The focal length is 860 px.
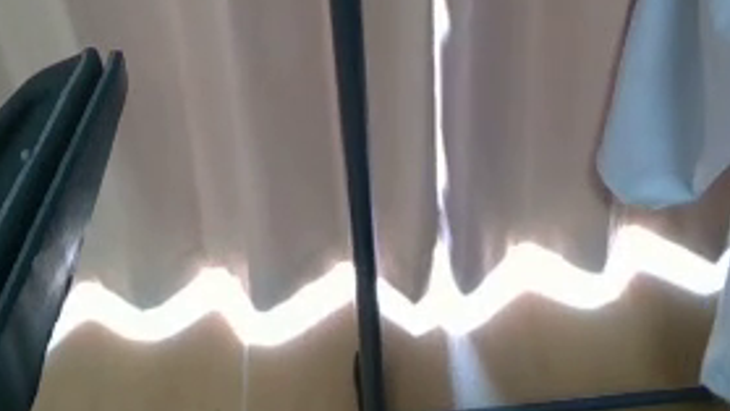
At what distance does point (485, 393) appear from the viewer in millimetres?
1070

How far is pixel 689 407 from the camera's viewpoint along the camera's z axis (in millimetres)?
1036

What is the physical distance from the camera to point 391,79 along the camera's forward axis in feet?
2.726

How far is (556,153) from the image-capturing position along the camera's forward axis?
969 mm

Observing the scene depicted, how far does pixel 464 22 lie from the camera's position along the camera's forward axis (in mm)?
801

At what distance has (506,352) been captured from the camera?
1113 mm

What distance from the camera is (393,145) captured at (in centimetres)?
89.5

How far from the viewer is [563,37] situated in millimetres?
851

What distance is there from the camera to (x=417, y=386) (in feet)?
3.537
